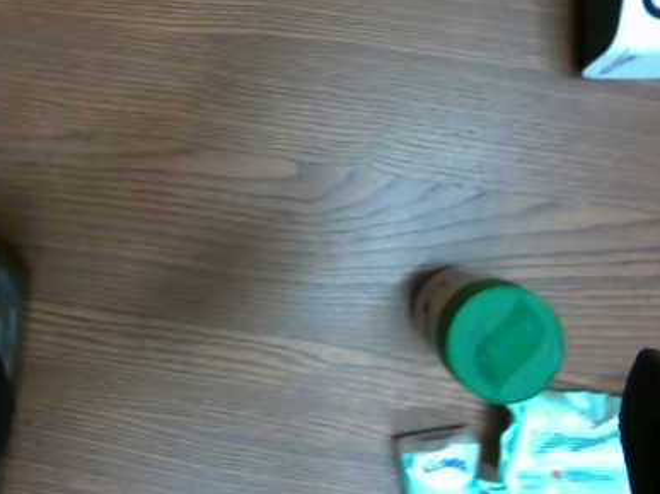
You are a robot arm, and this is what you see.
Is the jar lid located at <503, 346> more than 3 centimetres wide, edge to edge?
yes
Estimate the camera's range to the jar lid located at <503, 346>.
approximately 0.301 metres
